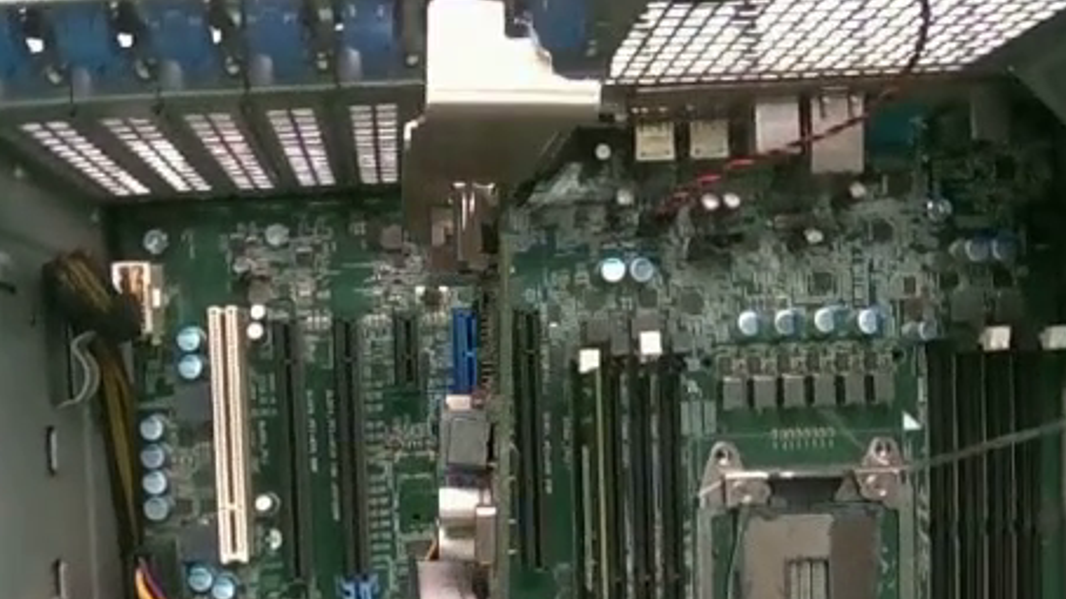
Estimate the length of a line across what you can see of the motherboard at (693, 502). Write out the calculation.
Physical size ~ 32.0 cm
Edge pixels: (144, 502), (1055, 502)
Apparent size = 1055 - 144 = 911 px
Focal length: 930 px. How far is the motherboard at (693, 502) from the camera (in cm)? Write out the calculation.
Distance from the camera = focal length * physical size / apparent size = 930 * 32.0 / 911 = 32.7 cm
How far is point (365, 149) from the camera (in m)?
0.27
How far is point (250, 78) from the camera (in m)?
0.21
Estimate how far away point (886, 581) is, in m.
0.33
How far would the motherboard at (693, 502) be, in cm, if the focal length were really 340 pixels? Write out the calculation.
Distance from the camera = focal length * physical size / apparent size = 340 * 32.0 / 911 = 11.9 cm
